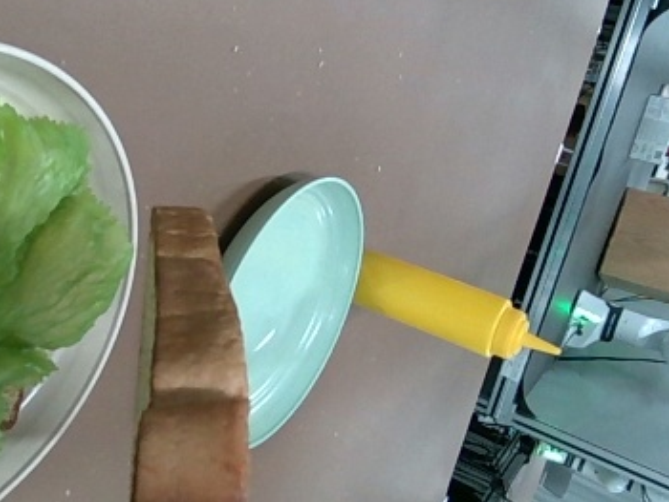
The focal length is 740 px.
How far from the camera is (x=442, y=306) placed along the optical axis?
594 mm

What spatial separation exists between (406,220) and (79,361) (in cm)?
46.0

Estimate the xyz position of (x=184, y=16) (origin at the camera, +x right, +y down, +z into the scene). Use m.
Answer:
(-0.072, -0.113, 0.348)

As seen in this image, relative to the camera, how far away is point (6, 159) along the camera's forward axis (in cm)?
24.5

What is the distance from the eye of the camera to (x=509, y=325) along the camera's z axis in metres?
0.585

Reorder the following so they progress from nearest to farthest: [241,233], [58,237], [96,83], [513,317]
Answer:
[58,237]
[96,83]
[241,233]
[513,317]

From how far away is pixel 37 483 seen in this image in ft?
1.200

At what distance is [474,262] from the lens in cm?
109.0

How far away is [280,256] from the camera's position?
1.680 ft

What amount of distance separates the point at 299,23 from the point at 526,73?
0.612 meters

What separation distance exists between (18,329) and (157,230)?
0.360 ft

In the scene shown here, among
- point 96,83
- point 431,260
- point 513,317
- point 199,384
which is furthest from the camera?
point 431,260

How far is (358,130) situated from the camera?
1.885 feet

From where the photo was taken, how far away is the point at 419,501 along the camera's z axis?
4.505ft

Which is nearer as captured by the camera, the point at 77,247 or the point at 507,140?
the point at 77,247

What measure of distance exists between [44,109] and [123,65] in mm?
61

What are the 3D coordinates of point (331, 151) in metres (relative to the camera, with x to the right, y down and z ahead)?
(-0.003, -0.073, 0.546)

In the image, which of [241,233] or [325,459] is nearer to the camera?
[241,233]

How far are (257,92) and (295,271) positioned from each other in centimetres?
15.9

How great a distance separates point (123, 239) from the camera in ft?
0.935

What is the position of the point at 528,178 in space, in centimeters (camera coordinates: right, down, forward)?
(30.9, -11.9, 124.3)

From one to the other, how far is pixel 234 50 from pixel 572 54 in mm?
944

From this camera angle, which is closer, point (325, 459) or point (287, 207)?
point (287, 207)
